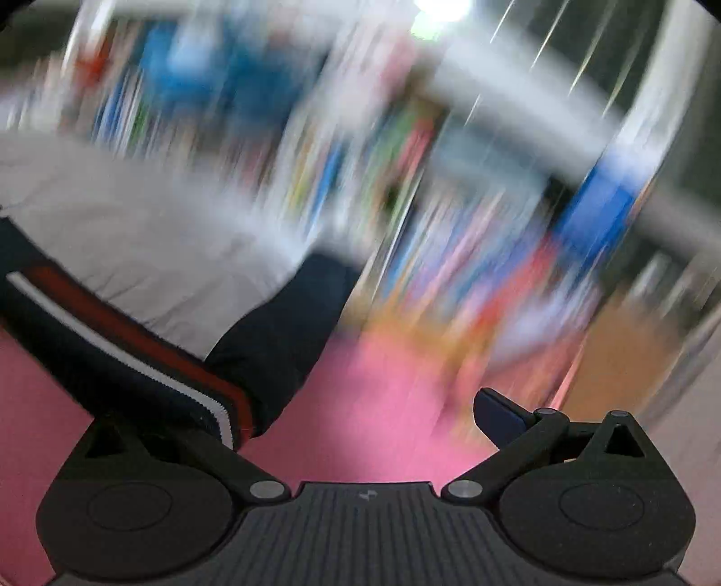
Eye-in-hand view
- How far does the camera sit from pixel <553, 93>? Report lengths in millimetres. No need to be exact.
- around 501 mm
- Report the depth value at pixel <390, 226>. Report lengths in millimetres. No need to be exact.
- around 556 mm
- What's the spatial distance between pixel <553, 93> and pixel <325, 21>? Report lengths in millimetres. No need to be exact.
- around 453 mm
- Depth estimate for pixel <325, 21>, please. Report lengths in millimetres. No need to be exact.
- around 430 mm
